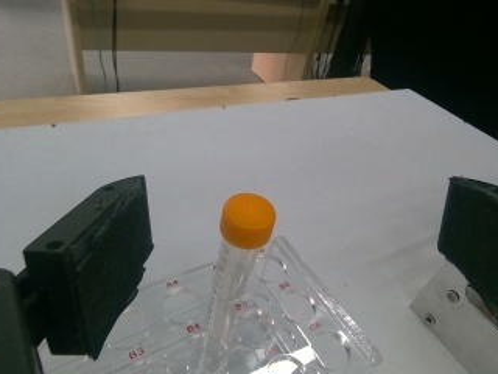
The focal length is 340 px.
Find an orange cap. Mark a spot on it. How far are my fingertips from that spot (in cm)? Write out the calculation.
Where the fingertips would meet: at (289, 192), depth ≈ 11.2 cm
Orange cap: at (249, 214), depth ≈ 12.9 cm
Ahead = object depth - fingertip depth = 12.9 - 11.2 = 1.7 cm
Right of the fingertips ≈ -1.4 cm
Down from the fingertips ≈ 0.8 cm
Distance = √(ahead² + right² + down²) = √(1.7² + (-1.4)² + 0.8²) = 2.3 cm
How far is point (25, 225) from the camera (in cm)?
25.0
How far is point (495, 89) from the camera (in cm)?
104.3
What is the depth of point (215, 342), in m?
0.143
